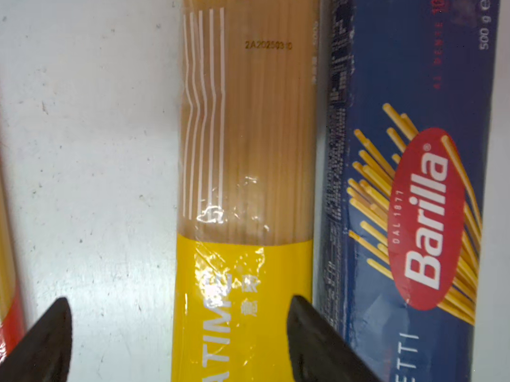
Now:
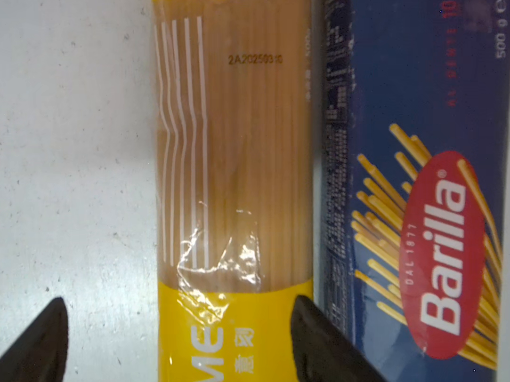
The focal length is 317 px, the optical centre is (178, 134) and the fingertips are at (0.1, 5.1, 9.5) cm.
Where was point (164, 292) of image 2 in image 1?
[182, 243]
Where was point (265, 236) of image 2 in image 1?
[272, 197]
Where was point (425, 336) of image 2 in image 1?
[408, 289]
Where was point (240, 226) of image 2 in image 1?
[250, 188]
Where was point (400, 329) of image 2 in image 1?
[386, 283]
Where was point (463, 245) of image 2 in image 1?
[444, 210]
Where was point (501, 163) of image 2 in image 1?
[481, 141]
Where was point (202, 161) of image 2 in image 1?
[219, 131]
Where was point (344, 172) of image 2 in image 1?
[342, 145]
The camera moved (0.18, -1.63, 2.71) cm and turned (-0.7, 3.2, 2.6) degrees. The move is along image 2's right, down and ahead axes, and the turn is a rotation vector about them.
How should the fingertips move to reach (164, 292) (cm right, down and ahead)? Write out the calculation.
Match in image 1: (182, 243)
Lens distortion: small
With the camera's turn undone = (182, 243) rotated by (0.7, -3.2, -2.6) degrees = (169, 239)
Parallax in y = 239 - 292 = -53 px
Pixels from centre = 239 - 134 = 105 px
Depth = (focal length * move down - pixels from centre * move ahead) / parallax = (317 * (-1.63) - 105 * 2.71) / (-53) = (-516.71 - 284.55) / (-53) = -801.26 / (-53) = 15.1 cm
Right of the camera ~ -0.6 cm
Down from the camera ~ 7.0 cm
Offset = (right, down, depth) - fingertips = (-0.6, 7.0, 15.1) - (0.1, 5.1, 9.5) = (-0.7, 1.9, 5.6) cm
Between the fingers? no
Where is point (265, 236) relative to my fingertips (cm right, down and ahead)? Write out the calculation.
Match in image 1: (272, 197)
Lens distortion: small
With the camera's turn undone = (272, 197) rotated by (0.7, -3.2, -2.6) degrees = (255, 188)
Parallax in y = 188 - 236 = -48 px
Pixels from centre = 188 - 134 = 54 px
Depth = (focal length * move down - pixels from centre * move ahead) / parallax = (317 * (-1.63) - 54 * 2.71) / (-48) = (-516.71 - 146.34) / (-48) = -663.05 / (-48) = 13.8 cm
Right of the camera ~ 3.8 cm
Down from the camera ~ 4.1 cm
Offset = (right, down, depth) - fingertips = (3.8, 4.1, 13.8) - (0.1, 5.1, 9.5) = (3.7, -1.0, 4.3) cm
Between the fingers? no
